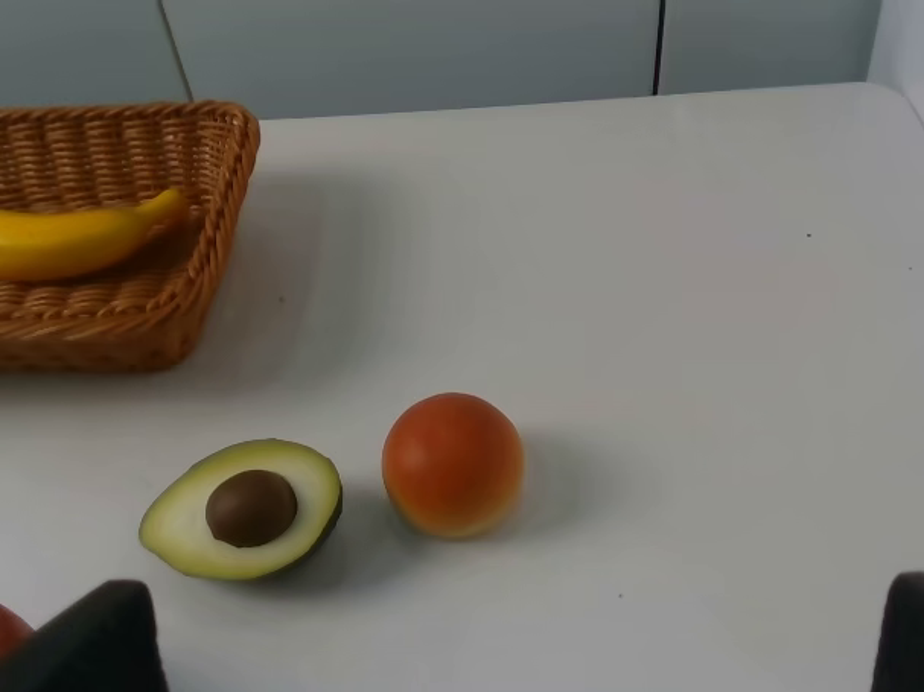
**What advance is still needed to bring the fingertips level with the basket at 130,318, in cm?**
About 32 centimetres.

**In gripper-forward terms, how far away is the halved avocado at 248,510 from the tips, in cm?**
Close to 24 centimetres.

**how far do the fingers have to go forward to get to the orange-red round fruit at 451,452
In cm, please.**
Approx. 26 centimetres.

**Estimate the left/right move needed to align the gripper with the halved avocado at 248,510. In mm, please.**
104 millimetres left, roughly.

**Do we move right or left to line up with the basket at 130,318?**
Left.

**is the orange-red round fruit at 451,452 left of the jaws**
yes

